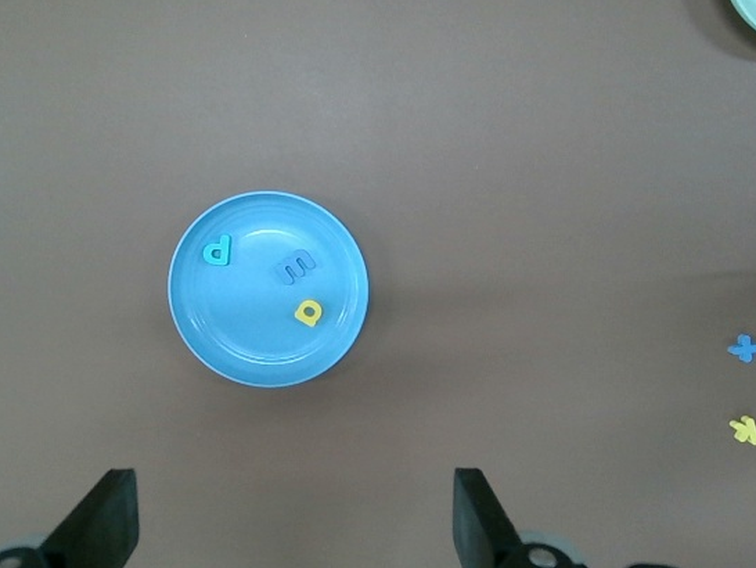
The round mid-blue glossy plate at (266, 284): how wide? From the image, the width of the round mid-blue glossy plate at (266, 284) is estimated at 0.197m.
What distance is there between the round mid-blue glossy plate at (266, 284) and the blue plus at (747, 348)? distance from the round mid-blue glossy plate at (266, 284) to the blue plus at (747, 348) is roughly 0.514m
